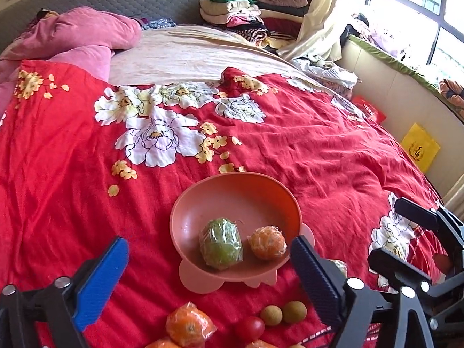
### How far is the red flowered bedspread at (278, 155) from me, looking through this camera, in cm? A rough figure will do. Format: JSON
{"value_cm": 33}

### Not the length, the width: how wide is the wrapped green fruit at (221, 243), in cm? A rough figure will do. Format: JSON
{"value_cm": 4}

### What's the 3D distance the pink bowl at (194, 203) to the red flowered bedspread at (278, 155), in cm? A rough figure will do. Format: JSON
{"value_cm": 16}

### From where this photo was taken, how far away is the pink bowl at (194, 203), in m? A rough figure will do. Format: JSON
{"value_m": 0.26}

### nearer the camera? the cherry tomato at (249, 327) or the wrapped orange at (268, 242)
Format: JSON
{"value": "cherry tomato"}

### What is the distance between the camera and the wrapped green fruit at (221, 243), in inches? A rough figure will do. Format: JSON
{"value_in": 8}

